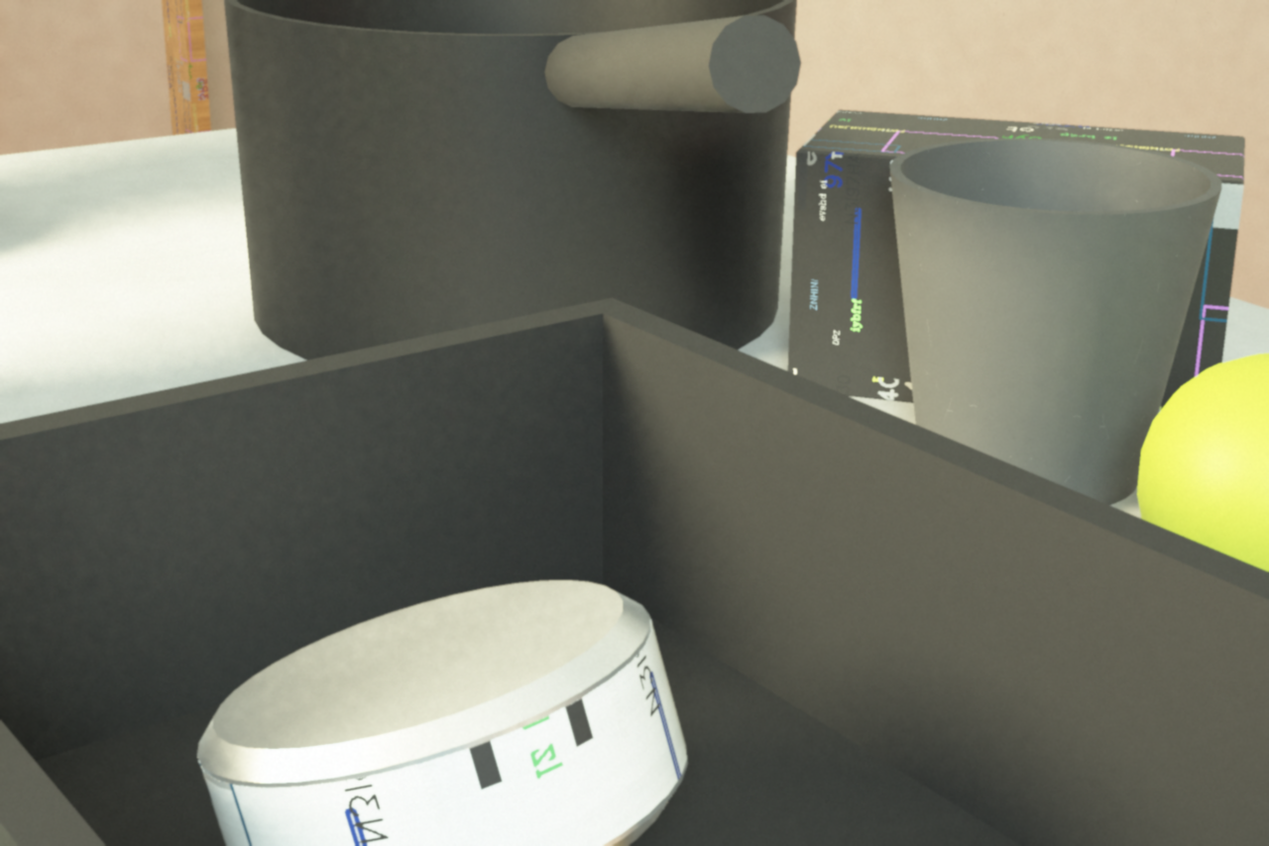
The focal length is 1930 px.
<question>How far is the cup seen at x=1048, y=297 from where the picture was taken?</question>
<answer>50.6 centimetres.</answer>
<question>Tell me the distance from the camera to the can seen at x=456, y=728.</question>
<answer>31.4 centimetres.</answer>
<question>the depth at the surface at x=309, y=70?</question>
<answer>61.1 centimetres.</answer>
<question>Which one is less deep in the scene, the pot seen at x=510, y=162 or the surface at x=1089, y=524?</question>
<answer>The surface at x=1089, y=524.</answer>
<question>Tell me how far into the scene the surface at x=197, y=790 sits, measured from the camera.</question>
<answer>39.4 centimetres.</answer>
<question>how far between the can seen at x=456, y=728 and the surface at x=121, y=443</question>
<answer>12.0 centimetres.</answer>
